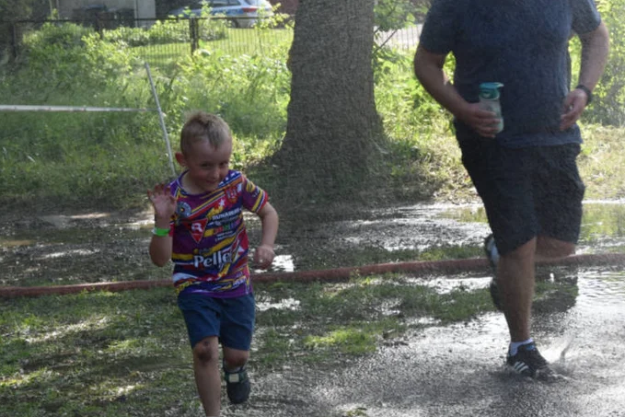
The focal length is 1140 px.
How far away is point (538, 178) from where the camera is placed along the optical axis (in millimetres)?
5038

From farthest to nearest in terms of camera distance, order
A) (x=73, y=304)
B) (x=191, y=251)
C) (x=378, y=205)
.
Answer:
(x=378, y=205) > (x=73, y=304) > (x=191, y=251)

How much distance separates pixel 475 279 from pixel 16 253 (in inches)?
152

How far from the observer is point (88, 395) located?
513cm

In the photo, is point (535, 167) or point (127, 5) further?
point (127, 5)

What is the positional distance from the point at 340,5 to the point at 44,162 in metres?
4.08

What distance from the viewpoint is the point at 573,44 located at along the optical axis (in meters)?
13.4

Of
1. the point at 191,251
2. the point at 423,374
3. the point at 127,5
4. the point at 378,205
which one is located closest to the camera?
the point at 191,251

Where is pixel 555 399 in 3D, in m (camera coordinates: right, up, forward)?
(0.98, -0.77, 4.58)

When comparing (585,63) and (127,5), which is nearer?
(585,63)

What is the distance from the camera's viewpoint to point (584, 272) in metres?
6.91

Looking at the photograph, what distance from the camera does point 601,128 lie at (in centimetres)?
1294

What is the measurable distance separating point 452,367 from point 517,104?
4.03 feet

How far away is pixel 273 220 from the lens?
14.3 feet

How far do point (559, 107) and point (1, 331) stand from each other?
3373mm

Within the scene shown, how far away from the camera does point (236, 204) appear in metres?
4.31

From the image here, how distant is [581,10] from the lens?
501 centimetres

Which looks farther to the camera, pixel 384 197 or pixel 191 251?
pixel 384 197

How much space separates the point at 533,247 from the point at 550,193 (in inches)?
10.1

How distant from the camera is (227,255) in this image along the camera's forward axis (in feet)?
14.1

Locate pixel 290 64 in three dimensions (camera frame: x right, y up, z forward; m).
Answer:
(-0.21, 1.39, 11.07)

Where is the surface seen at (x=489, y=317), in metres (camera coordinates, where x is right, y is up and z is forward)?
(0.94, -0.58, 6.03)

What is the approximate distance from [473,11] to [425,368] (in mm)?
1614
